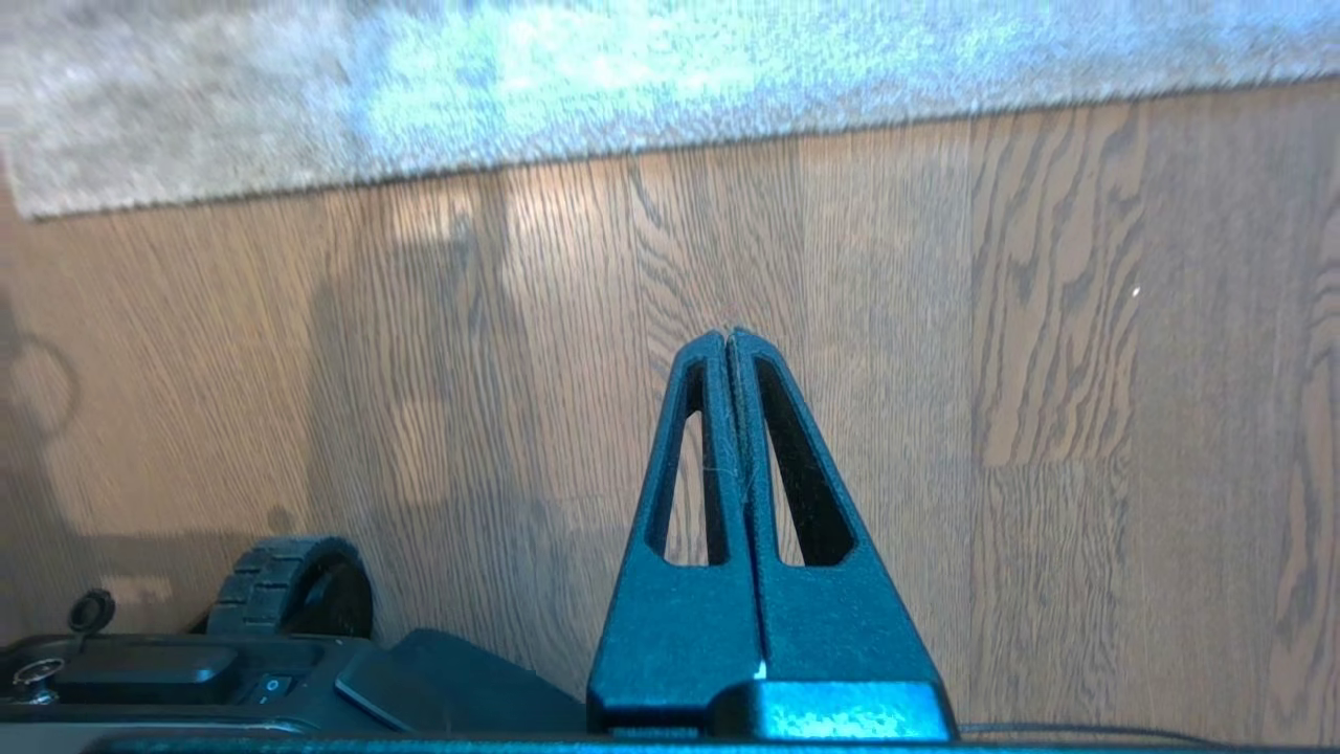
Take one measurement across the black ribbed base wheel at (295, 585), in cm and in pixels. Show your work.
True size ~ 11.2 cm
Endpoints: (223, 584), (369, 587)
Size in the image = sqrt((369 - 223)**2 + (587 - 584)**2) = 146 px
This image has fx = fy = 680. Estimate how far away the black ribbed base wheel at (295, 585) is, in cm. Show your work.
Distance from the camera = focal length * true size / size in the image = 680 * 11.2 / 146 = 52.2 cm
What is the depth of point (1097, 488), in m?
0.54
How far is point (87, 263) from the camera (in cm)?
53.7
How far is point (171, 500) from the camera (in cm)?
58.3
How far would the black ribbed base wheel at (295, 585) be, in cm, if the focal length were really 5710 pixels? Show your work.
Distance from the camera = focal length * true size / size in the image = 5710 * 11.2 / 146 = 438.0 cm
